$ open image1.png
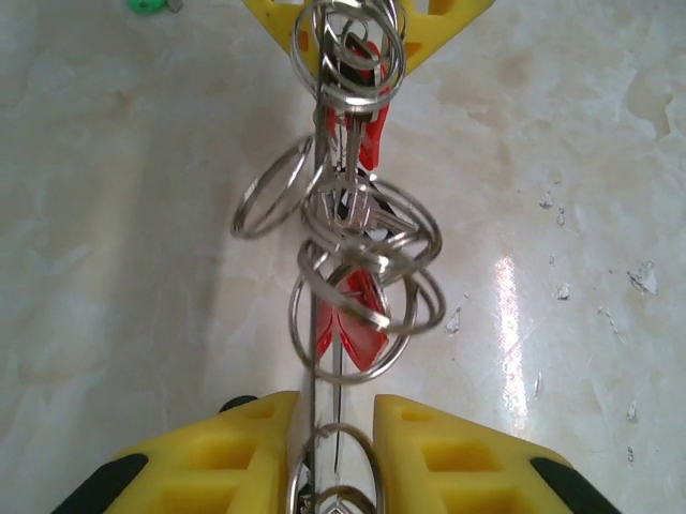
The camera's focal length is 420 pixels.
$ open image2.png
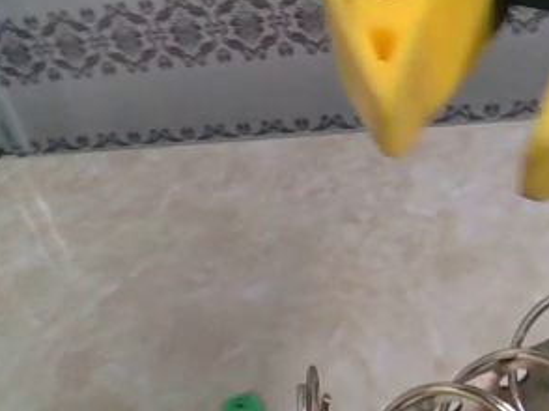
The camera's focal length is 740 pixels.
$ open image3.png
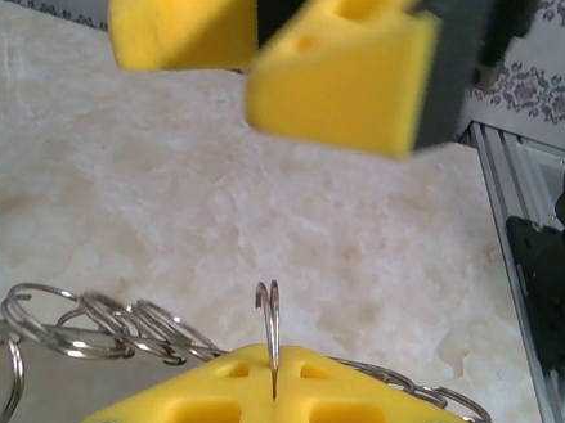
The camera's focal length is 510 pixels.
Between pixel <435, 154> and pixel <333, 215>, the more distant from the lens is pixel <435, 154>.
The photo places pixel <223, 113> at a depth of 61 centimetres.
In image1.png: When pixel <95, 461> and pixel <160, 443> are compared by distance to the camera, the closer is pixel <160, 443>.
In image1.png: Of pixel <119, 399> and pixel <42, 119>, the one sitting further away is pixel <42, 119>.
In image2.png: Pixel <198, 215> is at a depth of 57 centimetres.
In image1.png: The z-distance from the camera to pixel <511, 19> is 25 centimetres.
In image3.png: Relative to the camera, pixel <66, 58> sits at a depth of 61 centimetres.
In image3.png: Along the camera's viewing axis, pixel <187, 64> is 15 centimetres out.
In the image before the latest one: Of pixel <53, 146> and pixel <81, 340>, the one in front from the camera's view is pixel <81, 340>.
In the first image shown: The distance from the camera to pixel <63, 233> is 18 centimetres.
